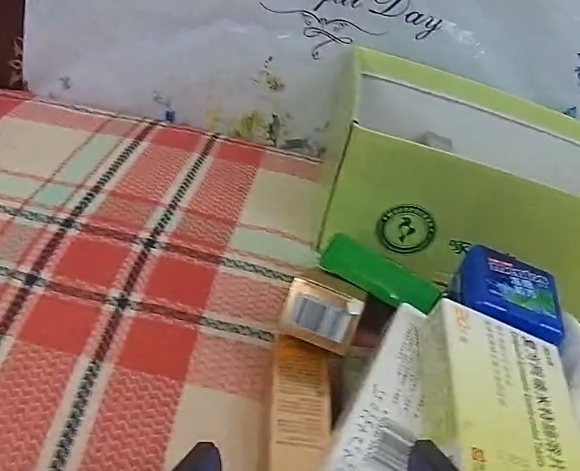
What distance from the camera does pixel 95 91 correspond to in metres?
0.482

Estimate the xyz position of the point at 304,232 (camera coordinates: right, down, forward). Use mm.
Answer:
(9, -2, 379)

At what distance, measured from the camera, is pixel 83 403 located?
237 millimetres

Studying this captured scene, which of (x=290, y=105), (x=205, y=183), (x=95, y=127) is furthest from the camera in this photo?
(x=290, y=105)

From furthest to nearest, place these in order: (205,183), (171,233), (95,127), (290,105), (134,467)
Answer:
1. (290,105)
2. (95,127)
3. (205,183)
4. (171,233)
5. (134,467)

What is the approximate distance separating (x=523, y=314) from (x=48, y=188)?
285 mm

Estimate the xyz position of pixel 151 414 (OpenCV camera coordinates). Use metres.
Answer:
(-0.060, 0.075, 0.241)

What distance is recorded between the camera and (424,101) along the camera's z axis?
45.6 cm

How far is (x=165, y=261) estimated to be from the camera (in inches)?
12.74

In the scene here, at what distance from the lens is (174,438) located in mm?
234

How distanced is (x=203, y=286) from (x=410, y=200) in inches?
4.91

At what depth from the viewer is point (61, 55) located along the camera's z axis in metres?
0.464

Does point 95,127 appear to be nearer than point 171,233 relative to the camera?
No

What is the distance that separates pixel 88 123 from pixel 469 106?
297mm

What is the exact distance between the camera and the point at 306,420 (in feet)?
0.731

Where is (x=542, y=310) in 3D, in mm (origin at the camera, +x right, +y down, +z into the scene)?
(125, 35, 276)

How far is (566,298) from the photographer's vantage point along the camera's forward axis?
360 millimetres

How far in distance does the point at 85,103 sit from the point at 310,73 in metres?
0.193

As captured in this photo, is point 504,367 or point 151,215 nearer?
point 504,367

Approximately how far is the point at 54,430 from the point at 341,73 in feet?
1.130

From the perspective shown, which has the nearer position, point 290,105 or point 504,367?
point 504,367

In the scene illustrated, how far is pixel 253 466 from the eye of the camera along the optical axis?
23.2 cm

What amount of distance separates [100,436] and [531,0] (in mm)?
417
